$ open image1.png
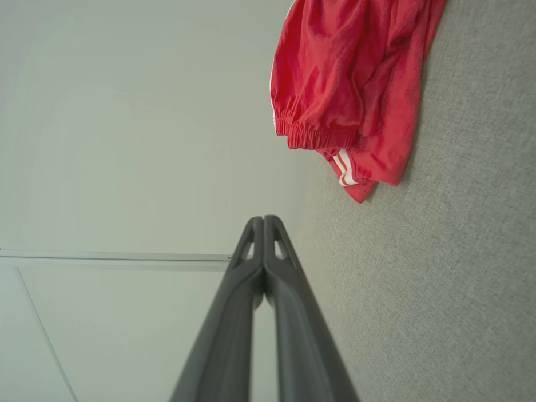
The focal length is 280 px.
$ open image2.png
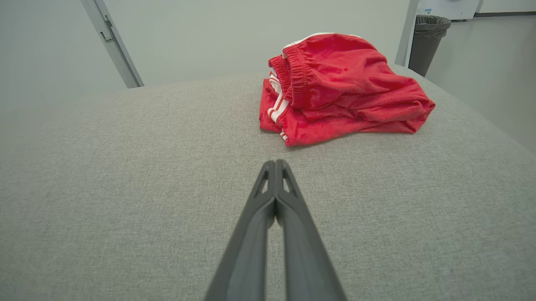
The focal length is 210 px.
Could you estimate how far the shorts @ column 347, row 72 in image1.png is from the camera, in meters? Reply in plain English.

It's about 0.184 m away.

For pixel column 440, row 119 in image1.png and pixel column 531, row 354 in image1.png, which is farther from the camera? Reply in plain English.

I'd go with pixel column 440, row 119 in image1.png.

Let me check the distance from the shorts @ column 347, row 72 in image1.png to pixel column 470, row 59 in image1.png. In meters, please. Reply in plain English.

Looks like 0.067 m.

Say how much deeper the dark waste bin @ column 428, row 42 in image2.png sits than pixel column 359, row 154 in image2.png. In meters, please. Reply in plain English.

The gap is 0.658 m.

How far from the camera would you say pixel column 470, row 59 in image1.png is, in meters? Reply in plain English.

Roughly 0.141 m from the viewpoint.

